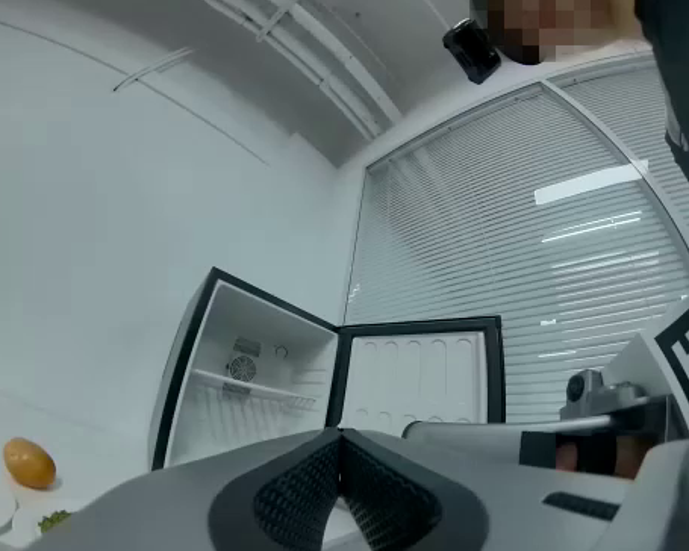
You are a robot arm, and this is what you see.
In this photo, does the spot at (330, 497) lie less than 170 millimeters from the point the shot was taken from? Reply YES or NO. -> YES
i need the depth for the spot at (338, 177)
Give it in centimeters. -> 165.3 centimeters
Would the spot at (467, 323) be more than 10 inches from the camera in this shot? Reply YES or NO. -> YES
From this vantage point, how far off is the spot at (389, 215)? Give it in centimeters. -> 108.8 centimeters
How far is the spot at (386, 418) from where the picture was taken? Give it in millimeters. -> 466 millimeters
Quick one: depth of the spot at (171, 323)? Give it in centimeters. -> 64.9 centimeters
